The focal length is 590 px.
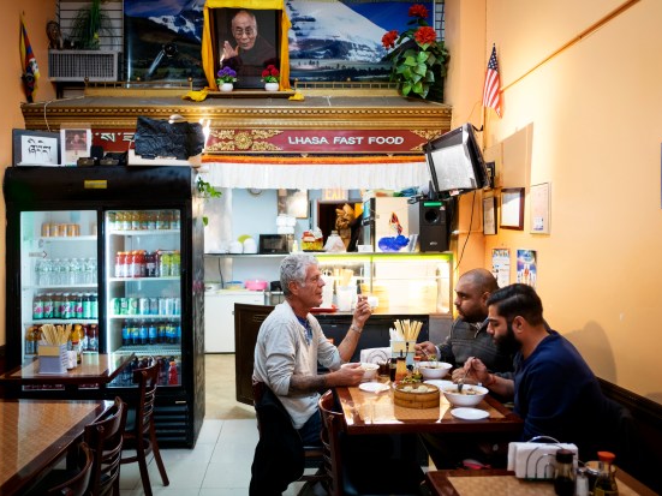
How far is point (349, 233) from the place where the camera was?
7049mm

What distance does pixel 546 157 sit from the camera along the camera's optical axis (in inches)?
171

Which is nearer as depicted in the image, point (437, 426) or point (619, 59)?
point (437, 426)

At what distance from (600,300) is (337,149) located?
351 cm

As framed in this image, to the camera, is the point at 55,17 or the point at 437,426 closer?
the point at 437,426

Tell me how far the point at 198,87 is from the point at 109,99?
3.45 ft

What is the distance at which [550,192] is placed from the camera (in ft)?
14.0

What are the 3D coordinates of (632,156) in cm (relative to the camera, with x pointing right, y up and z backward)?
(164, 50, -322)

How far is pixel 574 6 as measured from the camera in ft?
12.7

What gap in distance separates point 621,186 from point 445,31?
4.11m

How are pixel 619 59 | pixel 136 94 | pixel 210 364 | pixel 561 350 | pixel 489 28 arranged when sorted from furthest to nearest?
pixel 210 364, pixel 136 94, pixel 489 28, pixel 619 59, pixel 561 350

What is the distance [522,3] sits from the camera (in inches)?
190

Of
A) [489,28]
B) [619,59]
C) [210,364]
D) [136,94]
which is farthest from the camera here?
[210,364]

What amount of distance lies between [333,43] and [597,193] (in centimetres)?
461

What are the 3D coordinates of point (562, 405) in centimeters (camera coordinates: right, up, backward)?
(104, -71, -266)

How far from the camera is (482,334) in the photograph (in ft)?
13.5

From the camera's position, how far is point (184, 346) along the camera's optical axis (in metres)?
5.27

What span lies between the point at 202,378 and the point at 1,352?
1811mm

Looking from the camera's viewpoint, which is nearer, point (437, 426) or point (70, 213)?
point (437, 426)

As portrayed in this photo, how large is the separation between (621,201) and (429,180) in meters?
2.88

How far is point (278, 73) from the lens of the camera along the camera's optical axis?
266 inches

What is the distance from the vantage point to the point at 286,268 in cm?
351

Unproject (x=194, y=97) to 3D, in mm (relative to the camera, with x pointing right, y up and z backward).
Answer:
(-1526, 1673, -6503)
